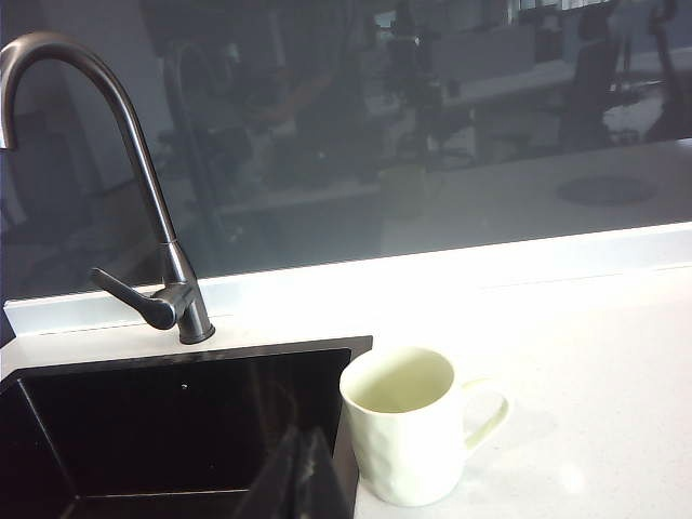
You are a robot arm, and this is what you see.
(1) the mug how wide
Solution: 115mm
